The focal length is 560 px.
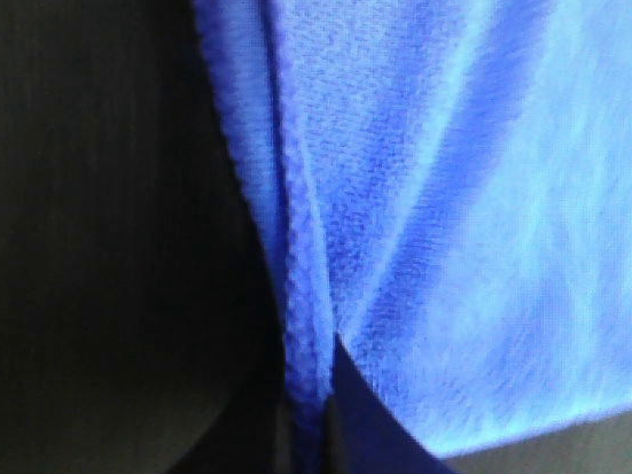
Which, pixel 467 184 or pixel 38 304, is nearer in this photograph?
pixel 38 304

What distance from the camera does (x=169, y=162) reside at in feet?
0.32

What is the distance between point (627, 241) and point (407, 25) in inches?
3.55

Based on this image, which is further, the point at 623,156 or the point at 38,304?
the point at 623,156

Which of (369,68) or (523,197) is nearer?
(369,68)

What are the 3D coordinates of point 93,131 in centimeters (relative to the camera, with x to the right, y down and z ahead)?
(-3.6, -1.7, 9.2)

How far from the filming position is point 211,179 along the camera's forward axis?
103mm

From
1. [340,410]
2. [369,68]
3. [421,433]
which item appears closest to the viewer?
[340,410]

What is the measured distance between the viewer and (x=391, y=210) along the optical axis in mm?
118

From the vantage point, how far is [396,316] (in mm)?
125

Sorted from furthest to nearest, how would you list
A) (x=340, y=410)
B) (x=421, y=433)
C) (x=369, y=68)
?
1. (x=421, y=433)
2. (x=369, y=68)
3. (x=340, y=410)

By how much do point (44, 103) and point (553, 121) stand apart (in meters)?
0.11

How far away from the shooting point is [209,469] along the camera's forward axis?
71mm

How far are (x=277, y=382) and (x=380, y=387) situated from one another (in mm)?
39

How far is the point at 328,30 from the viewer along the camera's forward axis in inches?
4.07

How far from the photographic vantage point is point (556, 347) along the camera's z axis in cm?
15.2

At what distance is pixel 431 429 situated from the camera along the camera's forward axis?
137mm

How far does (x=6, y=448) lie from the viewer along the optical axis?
9.7cm

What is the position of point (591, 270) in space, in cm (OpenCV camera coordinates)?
(7.2, 0.9, 15.3)

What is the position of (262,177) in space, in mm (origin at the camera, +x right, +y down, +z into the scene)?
(-10, -11, 104)

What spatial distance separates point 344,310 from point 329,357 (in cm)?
1.5

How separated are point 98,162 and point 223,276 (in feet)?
0.10

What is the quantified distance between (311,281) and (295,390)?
22 mm
